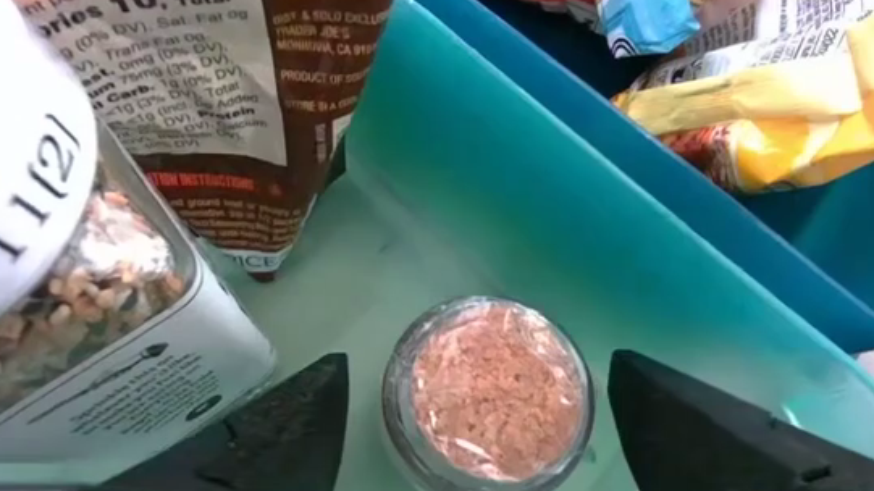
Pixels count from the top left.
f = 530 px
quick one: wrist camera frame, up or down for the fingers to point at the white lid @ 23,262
Pointing the TCP at the white lid @ 23,262 means moving it in the image up.
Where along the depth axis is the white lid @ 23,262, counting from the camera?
The camera sees the white lid @ 23,262 at a depth of 50 mm.
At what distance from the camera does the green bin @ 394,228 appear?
The estimated depth of the green bin @ 394,228 from the camera is 159 mm.
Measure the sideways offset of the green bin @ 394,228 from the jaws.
Compared with the fingertips, the green bin @ 394,228 sits off to the side by 22 mm to the left.
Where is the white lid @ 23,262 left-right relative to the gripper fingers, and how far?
The arm's lateral step to align the jaws with the white lid @ 23,262 is 50 mm to the left.
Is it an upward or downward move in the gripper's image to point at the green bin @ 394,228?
In the camera picture, the vertical way to aim at the green bin @ 394,228 is up.
